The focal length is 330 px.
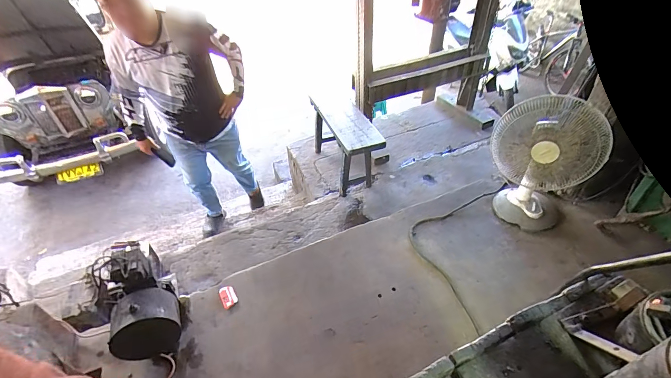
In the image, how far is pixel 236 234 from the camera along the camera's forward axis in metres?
2.003

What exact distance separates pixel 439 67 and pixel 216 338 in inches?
85.37

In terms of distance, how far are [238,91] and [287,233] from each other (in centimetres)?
92.3

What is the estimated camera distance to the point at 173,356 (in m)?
1.268

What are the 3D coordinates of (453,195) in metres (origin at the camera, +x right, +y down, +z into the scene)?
(0.639, 0.036, 1.800)

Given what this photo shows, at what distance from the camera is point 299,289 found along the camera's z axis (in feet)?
4.744

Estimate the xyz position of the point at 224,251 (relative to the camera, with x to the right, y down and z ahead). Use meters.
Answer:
(-0.643, 0.362, 1.931)

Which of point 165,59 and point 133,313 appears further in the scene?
point 165,59

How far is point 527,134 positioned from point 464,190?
507 mm

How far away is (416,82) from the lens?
7.806 feet

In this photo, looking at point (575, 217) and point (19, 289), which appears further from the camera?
point (19, 289)

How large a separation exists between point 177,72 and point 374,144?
105.5cm

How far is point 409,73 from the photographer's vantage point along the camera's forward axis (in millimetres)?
2318

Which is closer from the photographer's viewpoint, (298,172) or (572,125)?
(572,125)

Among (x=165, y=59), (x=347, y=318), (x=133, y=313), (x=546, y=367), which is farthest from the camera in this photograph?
(x=165, y=59)

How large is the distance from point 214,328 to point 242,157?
1.143m

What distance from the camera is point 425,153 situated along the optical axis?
256.0 cm

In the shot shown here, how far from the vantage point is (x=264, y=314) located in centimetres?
138.8

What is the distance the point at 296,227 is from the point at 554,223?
4.484ft

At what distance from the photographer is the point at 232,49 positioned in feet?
5.719

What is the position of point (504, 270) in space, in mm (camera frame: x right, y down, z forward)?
(730, 353, 1445)

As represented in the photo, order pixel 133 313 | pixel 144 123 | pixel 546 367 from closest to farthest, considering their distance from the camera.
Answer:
1. pixel 546 367
2. pixel 133 313
3. pixel 144 123

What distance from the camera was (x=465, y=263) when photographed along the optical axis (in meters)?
1.499
